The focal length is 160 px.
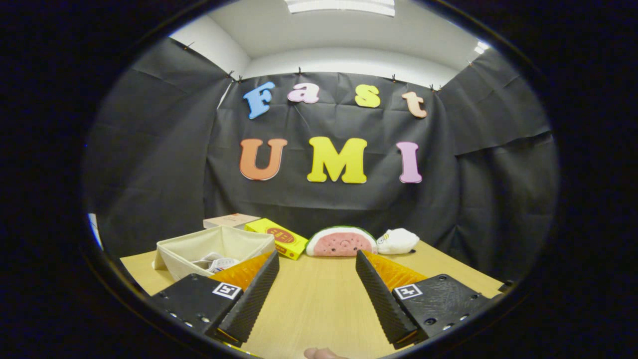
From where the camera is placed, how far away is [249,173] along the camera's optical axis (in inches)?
38.78

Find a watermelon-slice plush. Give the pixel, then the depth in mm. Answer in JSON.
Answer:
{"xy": [342, 242], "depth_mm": 583}

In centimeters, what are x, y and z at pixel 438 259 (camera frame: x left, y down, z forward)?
(-46.4, 35.5, 44.8)

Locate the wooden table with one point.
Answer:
(319, 309)

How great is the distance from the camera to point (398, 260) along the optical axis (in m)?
0.521

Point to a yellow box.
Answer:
(276, 238)

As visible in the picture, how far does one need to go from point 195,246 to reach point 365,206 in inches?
33.68

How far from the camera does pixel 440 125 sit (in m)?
0.908

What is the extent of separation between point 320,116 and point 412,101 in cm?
75.7

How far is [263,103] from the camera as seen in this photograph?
1067 mm

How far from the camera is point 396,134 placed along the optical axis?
3.131 ft

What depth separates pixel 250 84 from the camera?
1.103m

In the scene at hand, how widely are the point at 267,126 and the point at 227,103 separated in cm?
57.6

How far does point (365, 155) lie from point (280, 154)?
533mm

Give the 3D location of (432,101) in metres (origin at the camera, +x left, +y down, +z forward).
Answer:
(-0.913, -0.782, 0.938)

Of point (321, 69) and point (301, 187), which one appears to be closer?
point (301, 187)

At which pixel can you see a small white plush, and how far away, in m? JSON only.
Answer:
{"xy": [397, 240], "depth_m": 0.577}

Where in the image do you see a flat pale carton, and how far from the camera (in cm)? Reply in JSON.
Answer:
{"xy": [232, 219], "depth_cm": 66.1}

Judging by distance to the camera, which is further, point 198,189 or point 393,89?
point 393,89

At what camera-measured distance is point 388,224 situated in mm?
897

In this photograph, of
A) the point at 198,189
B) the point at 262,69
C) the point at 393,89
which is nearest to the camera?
the point at 198,189

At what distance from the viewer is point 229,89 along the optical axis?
1.089 metres
